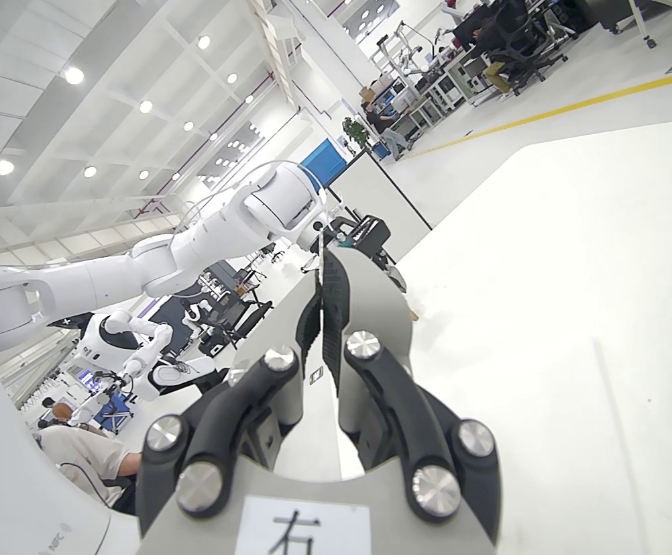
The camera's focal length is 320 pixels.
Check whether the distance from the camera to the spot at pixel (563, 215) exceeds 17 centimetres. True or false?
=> true
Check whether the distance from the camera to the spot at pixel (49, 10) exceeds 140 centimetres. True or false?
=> true
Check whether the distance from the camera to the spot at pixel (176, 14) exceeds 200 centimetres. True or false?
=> true
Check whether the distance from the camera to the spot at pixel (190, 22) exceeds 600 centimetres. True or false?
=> false
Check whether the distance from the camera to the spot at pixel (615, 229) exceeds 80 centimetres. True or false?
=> false
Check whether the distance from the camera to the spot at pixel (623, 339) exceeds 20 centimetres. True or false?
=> true
